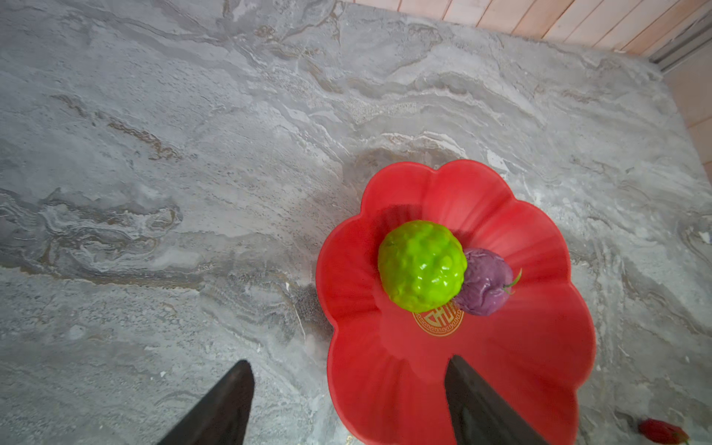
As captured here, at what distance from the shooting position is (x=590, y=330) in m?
0.227

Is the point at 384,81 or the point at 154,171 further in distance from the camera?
the point at 384,81

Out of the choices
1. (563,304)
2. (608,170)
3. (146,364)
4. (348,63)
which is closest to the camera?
(146,364)

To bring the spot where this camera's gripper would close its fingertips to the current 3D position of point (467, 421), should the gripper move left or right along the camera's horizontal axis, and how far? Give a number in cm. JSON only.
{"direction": "right", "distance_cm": 3.8}

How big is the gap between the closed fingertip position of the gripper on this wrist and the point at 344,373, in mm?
101

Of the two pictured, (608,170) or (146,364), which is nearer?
(146,364)

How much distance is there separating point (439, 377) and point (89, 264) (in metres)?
0.317

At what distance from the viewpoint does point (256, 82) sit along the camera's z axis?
0.278 m

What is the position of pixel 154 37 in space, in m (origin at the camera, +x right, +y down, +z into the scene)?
(-0.208, -0.193, 0.267)

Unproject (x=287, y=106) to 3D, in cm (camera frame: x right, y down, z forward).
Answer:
(-6.9, -12.7, 27.8)

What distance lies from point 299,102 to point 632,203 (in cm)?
47.7

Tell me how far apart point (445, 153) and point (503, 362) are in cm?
22.1

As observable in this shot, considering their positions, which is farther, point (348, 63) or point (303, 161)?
point (348, 63)

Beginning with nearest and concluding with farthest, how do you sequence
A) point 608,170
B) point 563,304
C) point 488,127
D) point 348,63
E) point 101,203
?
point 101,203 < point 563,304 < point 348,63 < point 488,127 < point 608,170

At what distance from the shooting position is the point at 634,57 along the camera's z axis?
45.9cm

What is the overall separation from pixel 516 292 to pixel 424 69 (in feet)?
0.927

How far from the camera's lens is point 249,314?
0.218m

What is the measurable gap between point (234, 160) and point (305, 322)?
0.164 m

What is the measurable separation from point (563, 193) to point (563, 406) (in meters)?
0.246

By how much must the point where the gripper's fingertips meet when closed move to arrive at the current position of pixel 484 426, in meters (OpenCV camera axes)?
(0.038, 0.000, -0.025)

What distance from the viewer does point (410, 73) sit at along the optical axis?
12.98 inches

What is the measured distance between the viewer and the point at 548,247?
0.249 m

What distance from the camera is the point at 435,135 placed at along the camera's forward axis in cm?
31.2

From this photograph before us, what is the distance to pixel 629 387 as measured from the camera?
279 mm

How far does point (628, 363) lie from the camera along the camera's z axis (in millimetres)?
287

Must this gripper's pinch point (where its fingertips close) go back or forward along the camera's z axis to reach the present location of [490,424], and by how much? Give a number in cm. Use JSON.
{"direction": "back", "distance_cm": 2.9}

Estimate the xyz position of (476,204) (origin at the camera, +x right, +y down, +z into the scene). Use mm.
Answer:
(133, -24, 260)
